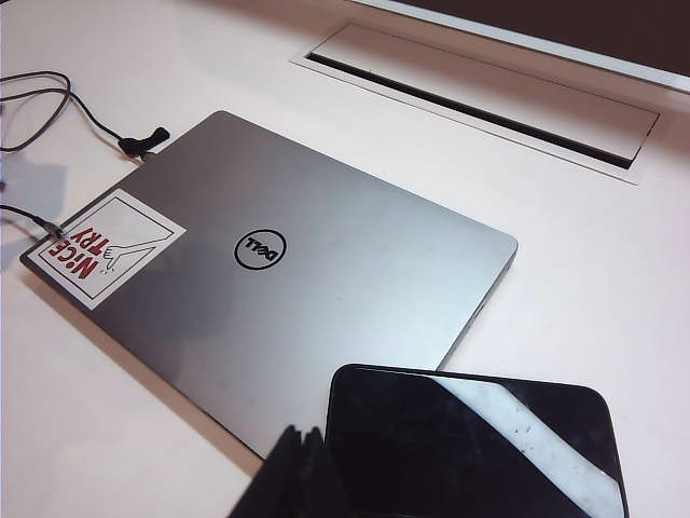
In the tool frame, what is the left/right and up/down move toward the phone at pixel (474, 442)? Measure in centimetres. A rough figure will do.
right: 7 centimetres / down: 15 centimetres

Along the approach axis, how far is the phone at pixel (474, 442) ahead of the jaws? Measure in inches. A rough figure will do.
approximately 5 inches

